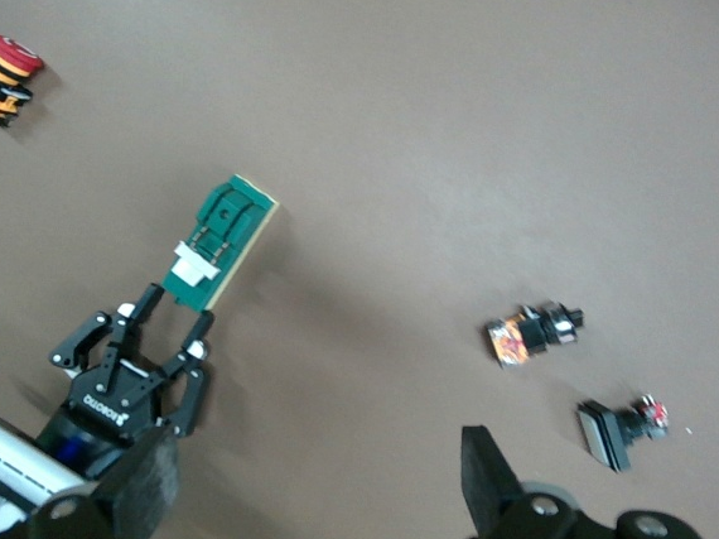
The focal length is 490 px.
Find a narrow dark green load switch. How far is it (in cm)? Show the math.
Pixel: (233, 215)
Edge pixels: (177, 302), (253, 186)
Apparent size = √((253 − 177)² + (302 − 186)²) = 139 px
True size ≈ 12.3 cm
Depth = focal length × true size / apparent size = 490 × 12.3 / 139 = 43.4 cm
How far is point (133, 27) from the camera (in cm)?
44.8
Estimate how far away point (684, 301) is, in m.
0.408
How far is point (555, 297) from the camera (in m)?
0.420
